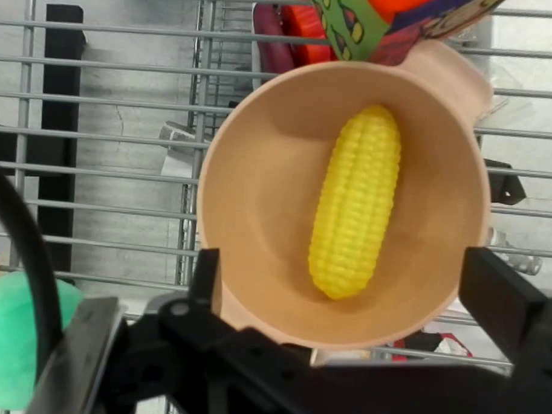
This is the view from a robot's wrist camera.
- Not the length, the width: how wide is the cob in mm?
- 34 millimetres
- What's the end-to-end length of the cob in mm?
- 93 millimetres
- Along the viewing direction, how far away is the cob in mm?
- 206 millimetres
